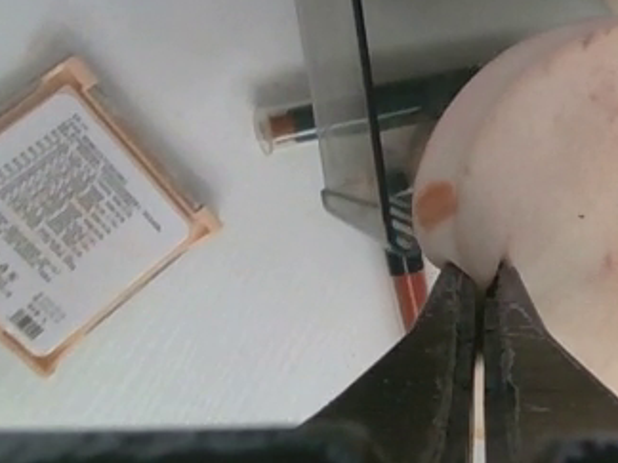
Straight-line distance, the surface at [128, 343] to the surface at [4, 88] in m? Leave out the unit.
0.088

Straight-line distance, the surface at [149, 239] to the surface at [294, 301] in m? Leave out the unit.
0.059

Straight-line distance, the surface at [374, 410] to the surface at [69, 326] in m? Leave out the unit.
0.203

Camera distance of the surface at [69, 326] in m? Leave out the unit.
0.271

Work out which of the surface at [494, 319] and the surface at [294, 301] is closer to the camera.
surface at [494, 319]

